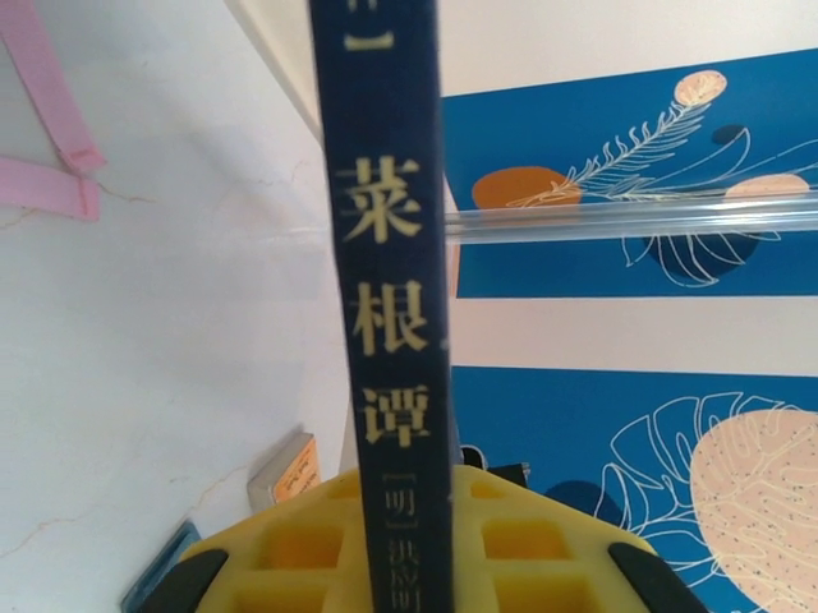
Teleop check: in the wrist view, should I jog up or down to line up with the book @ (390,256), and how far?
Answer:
About 5.6 centimeters up.
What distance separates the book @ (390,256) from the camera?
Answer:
4.5 centimeters.
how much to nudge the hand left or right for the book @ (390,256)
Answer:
Probably 0.3 centimeters to the left.
